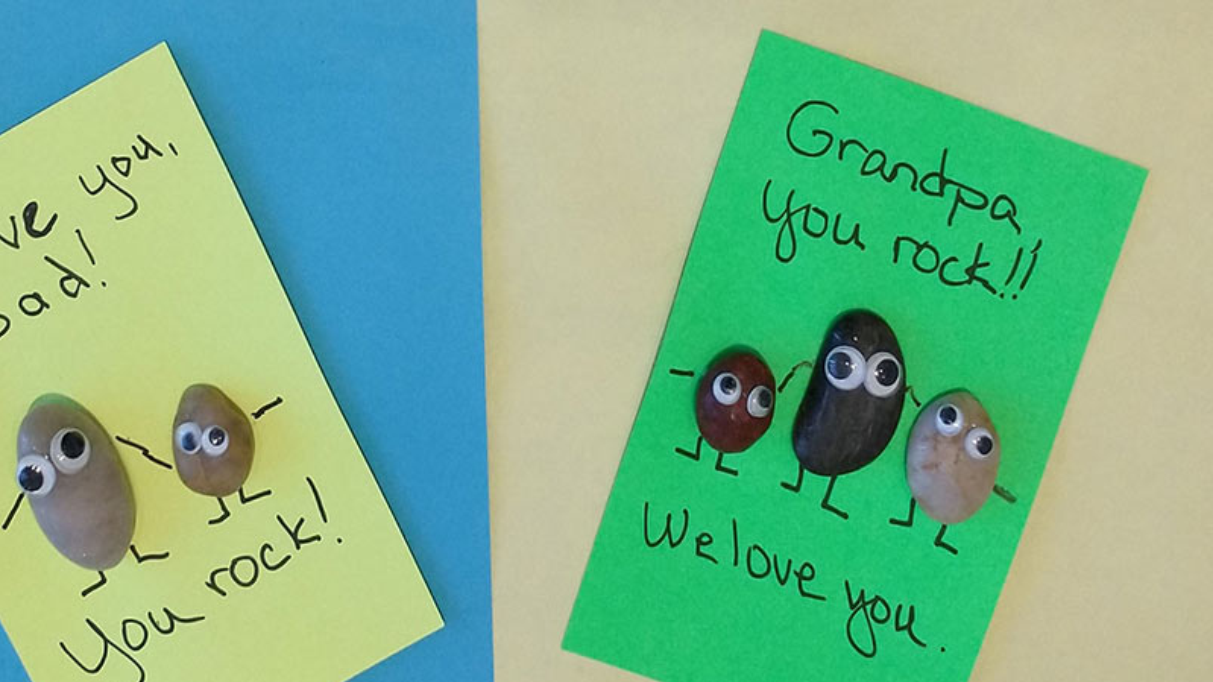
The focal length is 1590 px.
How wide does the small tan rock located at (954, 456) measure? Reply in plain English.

For the small tan rock located at (954, 456), the width is 21 millimeters.

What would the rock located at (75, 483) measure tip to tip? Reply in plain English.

Lengthwise, the rock located at (75, 483) comes in at around 42 millimeters.

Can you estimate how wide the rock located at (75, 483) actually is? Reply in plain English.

The breadth of the rock located at (75, 483) is about 23 millimeters.

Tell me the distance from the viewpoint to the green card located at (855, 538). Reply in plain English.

The estimated depth of the green card located at (855, 538) from the camera is 386 millimeters.

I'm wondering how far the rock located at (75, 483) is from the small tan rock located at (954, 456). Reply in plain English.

Straight-line distance, the small tan rock located at (954, 456) to the rock located at (75, 483): 203 millimeters.

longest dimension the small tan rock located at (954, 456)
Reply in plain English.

Lengthwise, the small tan rock located at (954, 456) comes in at around 31 millimeters.

